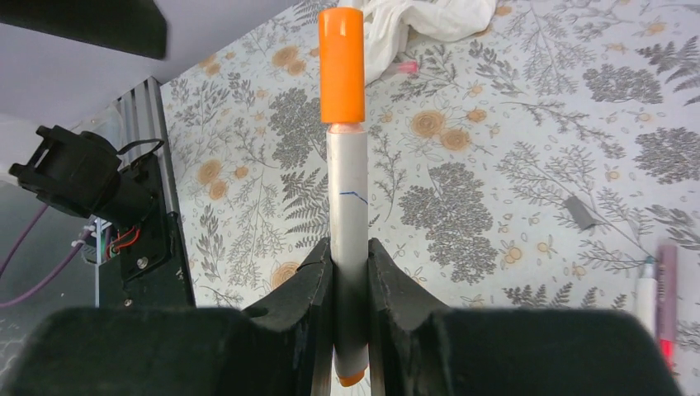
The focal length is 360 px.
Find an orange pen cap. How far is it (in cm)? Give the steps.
Pixel: (340, 67)
Edges: (319, 65), (364, 65)
Apparent size = 364 - 319 = 45 px
True size: about 1.2 cm
Distance = focal length * true size / apparent size = 360 * 1.2 / 45 = 9.6 cm
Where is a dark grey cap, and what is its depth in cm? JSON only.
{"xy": [581, 211], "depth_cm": 31.7}
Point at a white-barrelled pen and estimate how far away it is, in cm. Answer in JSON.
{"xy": [347, 199], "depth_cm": 10.6}
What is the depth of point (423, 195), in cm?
37.8
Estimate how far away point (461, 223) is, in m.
0.352
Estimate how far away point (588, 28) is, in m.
0.407
